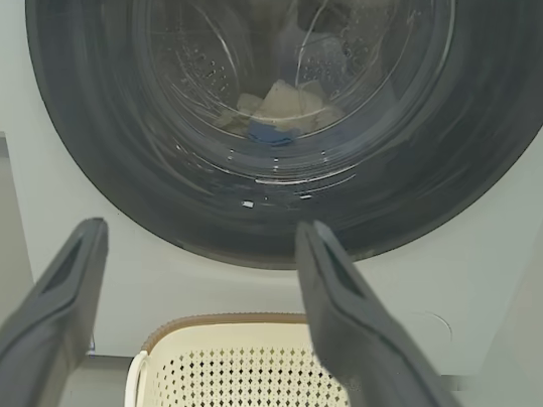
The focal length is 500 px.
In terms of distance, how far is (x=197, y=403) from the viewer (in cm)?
64.2

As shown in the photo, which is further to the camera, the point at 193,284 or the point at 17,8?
the point at 193,284

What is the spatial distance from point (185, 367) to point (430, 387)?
1.924 ft

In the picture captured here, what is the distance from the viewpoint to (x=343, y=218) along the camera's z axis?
0.529 meters

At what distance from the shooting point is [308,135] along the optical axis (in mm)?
584

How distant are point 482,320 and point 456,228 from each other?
15.1 centimetres

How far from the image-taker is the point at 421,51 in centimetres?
50.3

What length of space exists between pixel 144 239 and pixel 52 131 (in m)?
0.166

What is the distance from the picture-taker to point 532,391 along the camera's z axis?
74.4 centimetres

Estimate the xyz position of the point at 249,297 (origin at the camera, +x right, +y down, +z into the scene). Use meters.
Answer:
(-0.029, 0.118, 0.633)

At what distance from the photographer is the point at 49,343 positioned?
7.3cm

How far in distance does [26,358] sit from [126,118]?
44.4 centimetres

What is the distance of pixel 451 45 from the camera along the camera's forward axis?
48.6 centimetres

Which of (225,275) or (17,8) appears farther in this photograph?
(225,275)

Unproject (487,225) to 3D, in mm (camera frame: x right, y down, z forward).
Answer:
(236, 23, 588)

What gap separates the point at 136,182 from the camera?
1.653 feet

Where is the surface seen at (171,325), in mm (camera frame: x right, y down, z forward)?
(-119, 145, 588)

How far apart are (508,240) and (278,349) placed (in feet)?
0.963

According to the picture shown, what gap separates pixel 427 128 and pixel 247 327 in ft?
1.016

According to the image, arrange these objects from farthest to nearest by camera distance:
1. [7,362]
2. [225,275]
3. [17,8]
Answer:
[225,275]
[17,8]
[7,362]

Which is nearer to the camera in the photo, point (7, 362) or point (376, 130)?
point (7, 362)

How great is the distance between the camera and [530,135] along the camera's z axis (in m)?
0.481

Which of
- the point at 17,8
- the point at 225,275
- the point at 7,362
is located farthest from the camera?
the point at 225,275
